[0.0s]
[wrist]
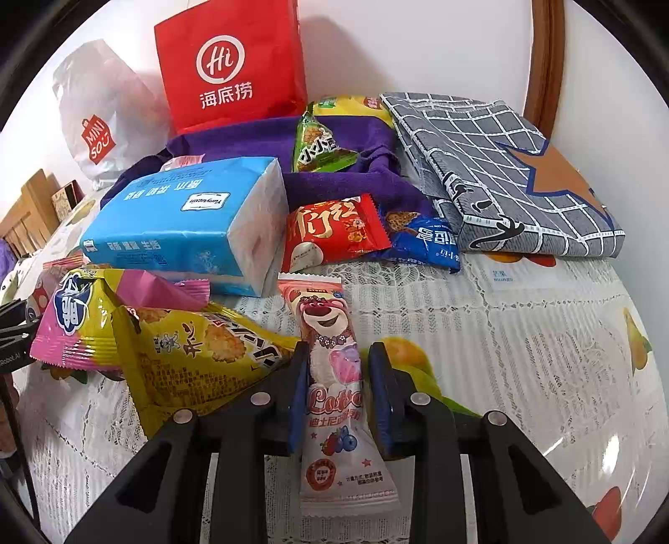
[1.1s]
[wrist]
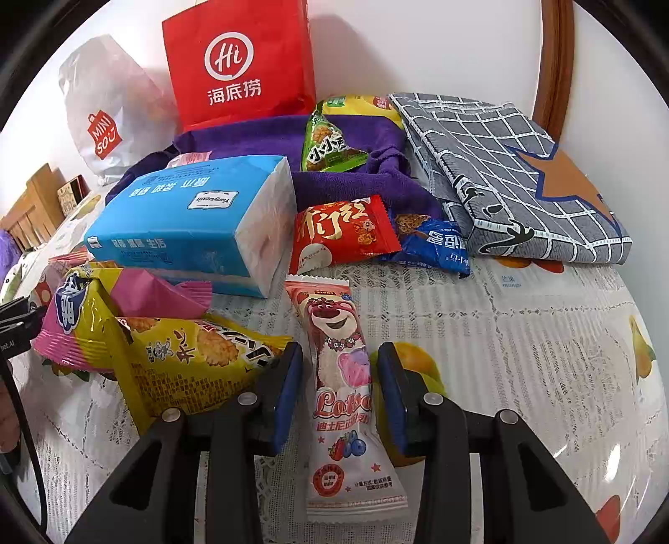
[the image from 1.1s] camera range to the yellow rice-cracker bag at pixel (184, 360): 8.0 cm
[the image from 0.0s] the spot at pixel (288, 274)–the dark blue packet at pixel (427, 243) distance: 8.9 cm
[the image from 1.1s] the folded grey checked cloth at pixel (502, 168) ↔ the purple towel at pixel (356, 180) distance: 18.9 cm
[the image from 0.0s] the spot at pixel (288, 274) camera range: 14.6 cm
